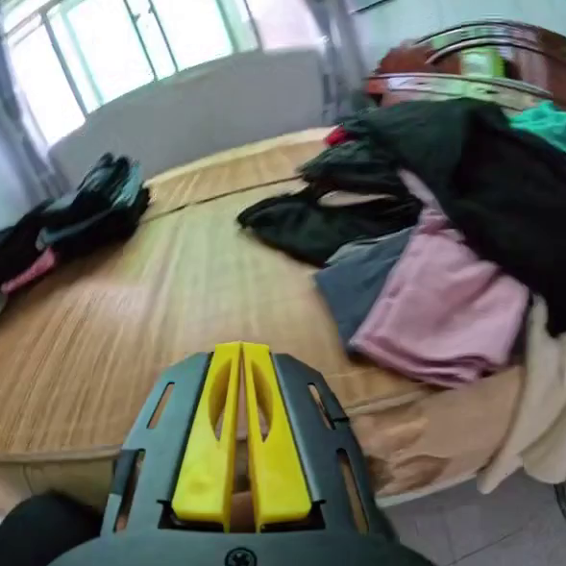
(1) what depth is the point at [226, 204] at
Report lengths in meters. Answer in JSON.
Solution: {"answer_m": 0.881}
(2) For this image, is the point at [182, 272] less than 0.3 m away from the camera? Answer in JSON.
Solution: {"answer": false}
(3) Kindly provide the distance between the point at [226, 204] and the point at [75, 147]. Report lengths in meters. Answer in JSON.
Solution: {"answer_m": 2.717}
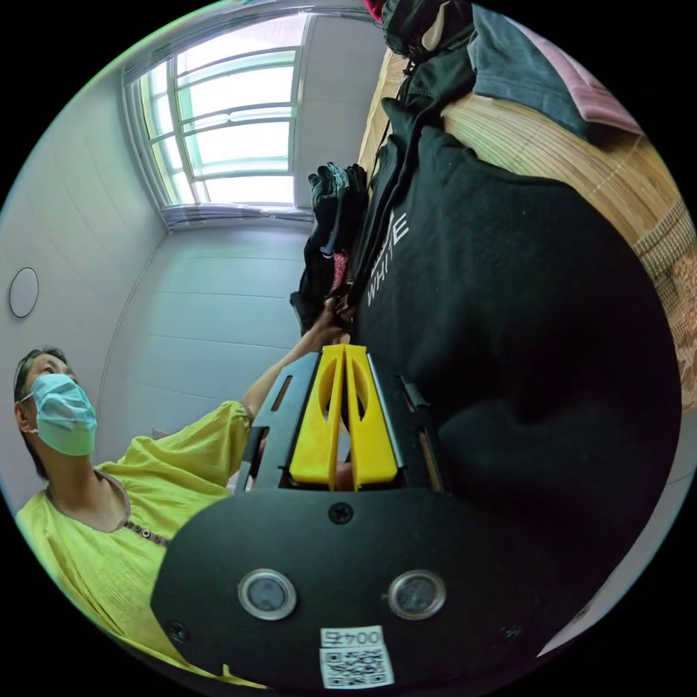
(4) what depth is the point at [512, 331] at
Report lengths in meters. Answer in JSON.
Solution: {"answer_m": 0.108}
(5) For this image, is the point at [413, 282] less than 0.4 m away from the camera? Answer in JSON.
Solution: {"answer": true}
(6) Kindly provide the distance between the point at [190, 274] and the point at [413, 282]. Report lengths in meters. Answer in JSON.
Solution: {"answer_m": 3.744}
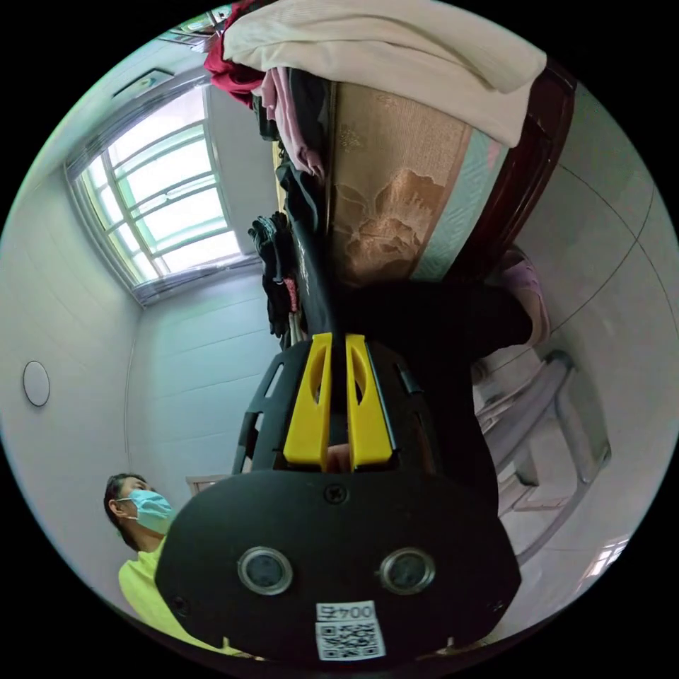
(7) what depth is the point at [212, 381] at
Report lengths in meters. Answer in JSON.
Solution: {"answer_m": 2.660}
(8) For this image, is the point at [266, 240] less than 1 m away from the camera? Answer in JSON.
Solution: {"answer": false}
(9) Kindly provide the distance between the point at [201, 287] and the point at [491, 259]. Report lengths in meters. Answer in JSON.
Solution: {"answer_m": 4.535}
